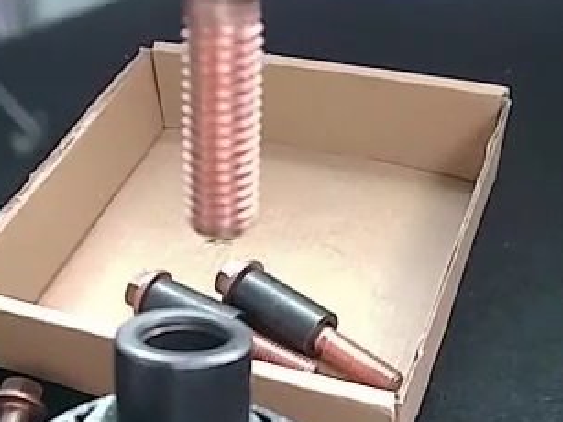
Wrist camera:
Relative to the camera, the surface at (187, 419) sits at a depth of 0.109 meters.
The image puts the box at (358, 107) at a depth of 0.352 meters.
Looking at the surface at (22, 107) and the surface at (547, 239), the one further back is the surface at (22, 107).
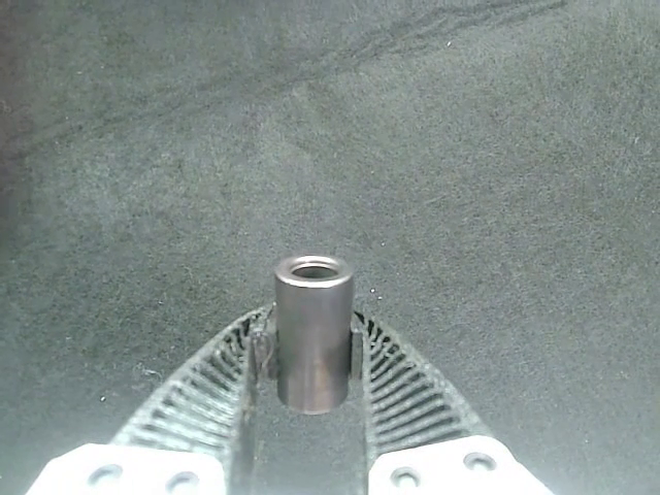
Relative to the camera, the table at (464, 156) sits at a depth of 0.205 meters.
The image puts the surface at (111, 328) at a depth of 0.185 meters.
